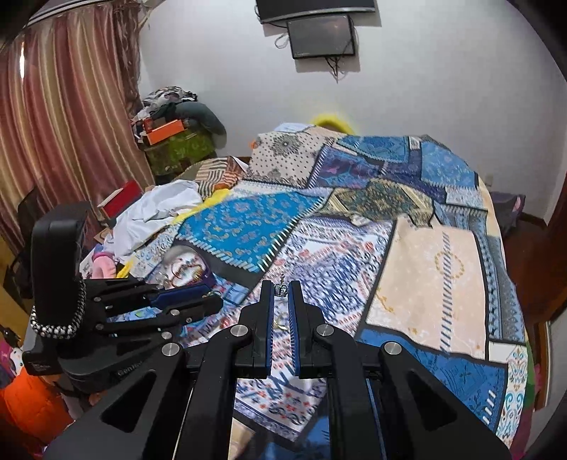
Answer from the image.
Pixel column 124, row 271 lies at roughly 22.6 inches from the camera.
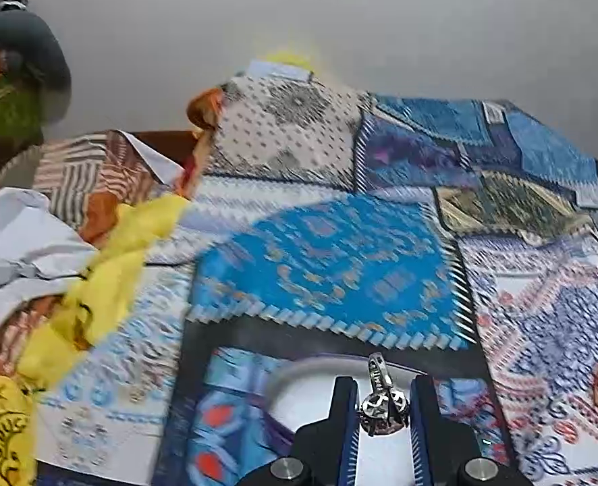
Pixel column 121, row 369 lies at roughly 10.6 inches from the camera.
